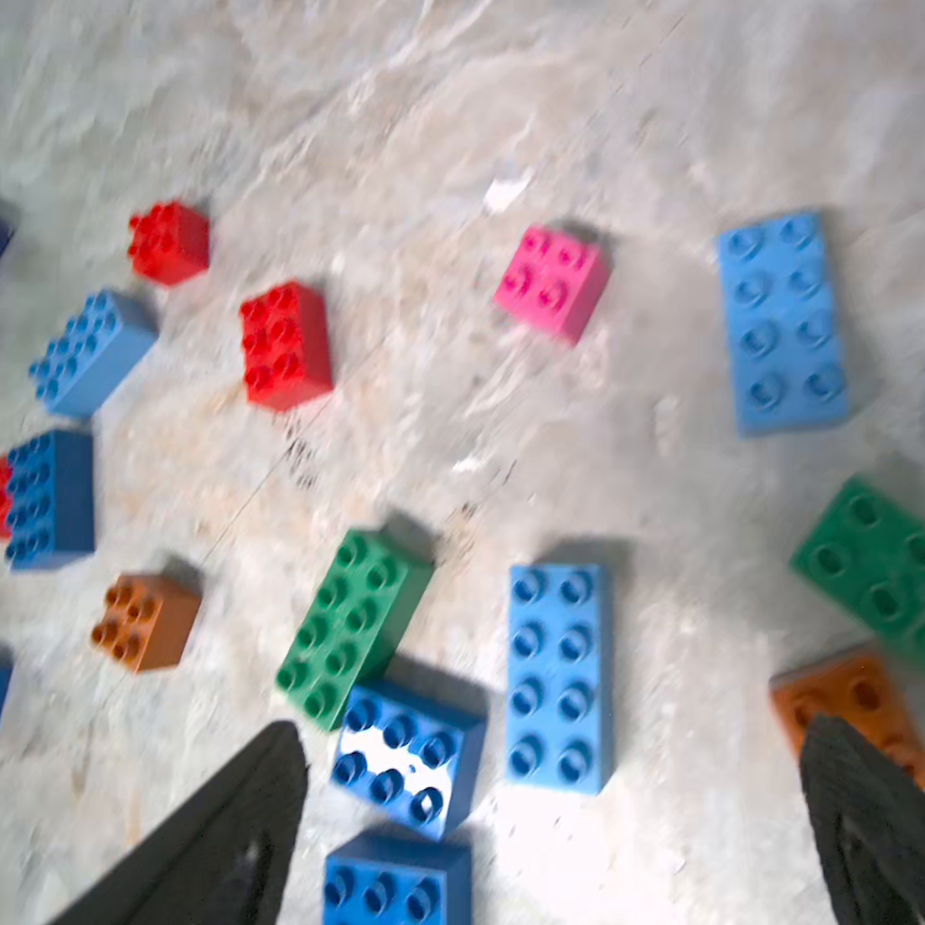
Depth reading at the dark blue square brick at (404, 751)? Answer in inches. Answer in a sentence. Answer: Seen from the camera, the dark blue square brick at (404, 751) lies at a depth of 7.6 inches.
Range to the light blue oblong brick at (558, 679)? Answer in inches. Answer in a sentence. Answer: The z-distance from the camera to the light blue oblong brick at (558, 679) is 7.1 inches.
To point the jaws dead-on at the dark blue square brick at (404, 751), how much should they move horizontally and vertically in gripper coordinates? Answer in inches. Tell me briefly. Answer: Go 1.8 inches to the left and 3.6 inches down.
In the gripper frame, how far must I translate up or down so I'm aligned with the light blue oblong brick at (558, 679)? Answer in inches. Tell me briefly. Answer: Move 2.3 inches down.
